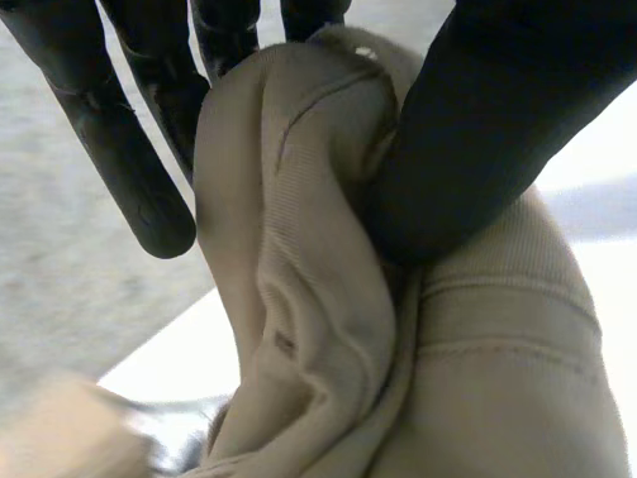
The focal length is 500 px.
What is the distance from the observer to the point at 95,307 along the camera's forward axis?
0.618m

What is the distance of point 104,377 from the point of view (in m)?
0.600

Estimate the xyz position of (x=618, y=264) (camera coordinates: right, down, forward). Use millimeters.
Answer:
(220, 19, 370)

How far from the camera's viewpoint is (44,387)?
1.868ft

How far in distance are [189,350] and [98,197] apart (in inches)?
10.52

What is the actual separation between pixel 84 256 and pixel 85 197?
0.076 meters

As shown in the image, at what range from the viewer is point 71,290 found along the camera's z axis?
606 mm

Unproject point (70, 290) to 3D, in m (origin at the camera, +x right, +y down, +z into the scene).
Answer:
(-0.309, 0.064, 0.605)

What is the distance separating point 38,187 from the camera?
0.601 metres

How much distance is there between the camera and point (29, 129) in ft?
1.984

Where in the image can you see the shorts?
(451, 385)

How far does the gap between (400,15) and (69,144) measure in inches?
28.87

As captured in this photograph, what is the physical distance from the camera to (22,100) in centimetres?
60.5

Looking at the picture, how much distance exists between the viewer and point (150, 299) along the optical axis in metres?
0.662

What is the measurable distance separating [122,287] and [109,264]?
34mm
